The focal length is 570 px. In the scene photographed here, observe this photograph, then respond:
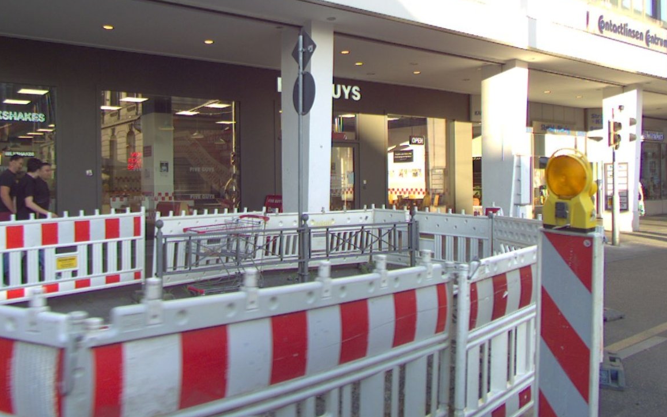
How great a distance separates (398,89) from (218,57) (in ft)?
19.6

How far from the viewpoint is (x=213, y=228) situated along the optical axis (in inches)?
312

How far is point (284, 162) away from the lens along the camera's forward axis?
10.2 metres

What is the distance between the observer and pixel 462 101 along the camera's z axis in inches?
717

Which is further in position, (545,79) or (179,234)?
(545,79)

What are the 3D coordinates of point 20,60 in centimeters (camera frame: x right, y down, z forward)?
(-571, -260, 966)

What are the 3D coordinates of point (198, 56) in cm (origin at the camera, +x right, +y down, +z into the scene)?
(-290, -315, 1195)

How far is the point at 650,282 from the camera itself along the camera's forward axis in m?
9.27

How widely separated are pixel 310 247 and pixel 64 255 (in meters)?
4.81

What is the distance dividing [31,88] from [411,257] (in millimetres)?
7420

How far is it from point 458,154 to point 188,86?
30.5 ft

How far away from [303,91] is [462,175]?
1123 centimetres

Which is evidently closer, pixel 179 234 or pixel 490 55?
pixel 179 234

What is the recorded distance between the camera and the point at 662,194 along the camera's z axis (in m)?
28.0

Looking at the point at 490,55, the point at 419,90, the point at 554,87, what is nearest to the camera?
the point at 490,55

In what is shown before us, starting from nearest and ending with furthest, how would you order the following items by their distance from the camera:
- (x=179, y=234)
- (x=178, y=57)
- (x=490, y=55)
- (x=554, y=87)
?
(x=179, y=234) < (x=178, y=57) < (x=490, y=55) < (x=554, y=87)

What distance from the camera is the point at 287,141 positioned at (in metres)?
10.2

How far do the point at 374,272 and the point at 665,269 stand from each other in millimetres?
5047

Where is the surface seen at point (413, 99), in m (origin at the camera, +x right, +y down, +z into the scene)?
(2.23, -3.00, 16.79)

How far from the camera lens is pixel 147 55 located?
1133 centimetres

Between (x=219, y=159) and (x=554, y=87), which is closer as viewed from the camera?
(x=554, y=87)

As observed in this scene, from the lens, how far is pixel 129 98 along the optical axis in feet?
43.5

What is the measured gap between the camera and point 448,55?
43.1ft
